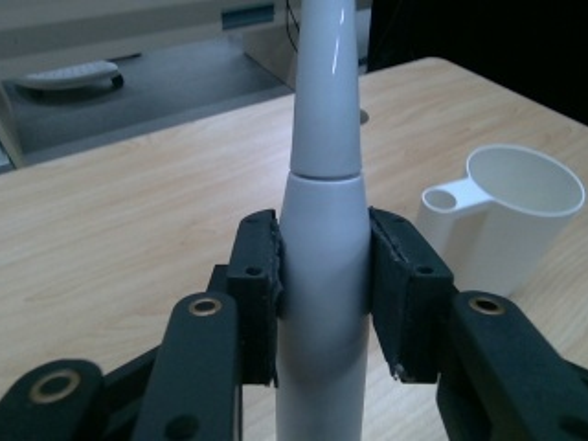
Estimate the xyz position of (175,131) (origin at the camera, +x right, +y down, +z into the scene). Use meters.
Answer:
(-0.141, -0.106, 0.469)

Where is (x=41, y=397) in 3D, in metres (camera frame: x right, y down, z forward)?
(-0.035, 0.024, 0.053)

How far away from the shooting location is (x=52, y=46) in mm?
1150

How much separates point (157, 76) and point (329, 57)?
1.944m

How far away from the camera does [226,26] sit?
1399 millimetres

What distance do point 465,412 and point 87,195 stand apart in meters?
0.393

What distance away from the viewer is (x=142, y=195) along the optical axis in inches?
15.10

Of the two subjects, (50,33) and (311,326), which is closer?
(311,326)

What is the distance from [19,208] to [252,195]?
219 mm

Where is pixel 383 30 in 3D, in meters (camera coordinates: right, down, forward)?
(0.308, -0.658, 1.387)

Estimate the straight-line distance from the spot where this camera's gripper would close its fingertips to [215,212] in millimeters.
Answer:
269

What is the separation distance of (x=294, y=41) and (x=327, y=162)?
5.440ft

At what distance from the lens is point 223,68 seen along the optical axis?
6.193 ft

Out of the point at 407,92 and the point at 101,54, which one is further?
the point at 101,54

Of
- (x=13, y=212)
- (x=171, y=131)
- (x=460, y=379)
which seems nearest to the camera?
(x=460, y=379)

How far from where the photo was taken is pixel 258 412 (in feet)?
0.799

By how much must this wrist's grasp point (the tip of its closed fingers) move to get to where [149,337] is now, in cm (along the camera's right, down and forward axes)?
(-10.7, 7.4, 16.2)

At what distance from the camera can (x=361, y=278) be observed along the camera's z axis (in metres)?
0.094

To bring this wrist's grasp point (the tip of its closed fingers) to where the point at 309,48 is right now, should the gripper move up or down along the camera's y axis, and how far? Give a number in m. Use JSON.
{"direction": "up", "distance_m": 0.045}

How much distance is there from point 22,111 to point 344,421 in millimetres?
1881

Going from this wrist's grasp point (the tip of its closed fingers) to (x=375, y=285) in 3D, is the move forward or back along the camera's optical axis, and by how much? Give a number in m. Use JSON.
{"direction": "back", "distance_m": 0.019}

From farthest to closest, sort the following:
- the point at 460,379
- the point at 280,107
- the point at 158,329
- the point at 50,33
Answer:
the point at 50,33, the point at 280,107, the point at 158,329, the point at 460,379

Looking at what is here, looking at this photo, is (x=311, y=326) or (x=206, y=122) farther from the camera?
(x=206, y=122)

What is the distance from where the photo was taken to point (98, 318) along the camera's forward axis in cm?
28.4

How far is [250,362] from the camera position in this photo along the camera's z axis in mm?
78

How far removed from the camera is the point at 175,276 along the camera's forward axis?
1.033 ft
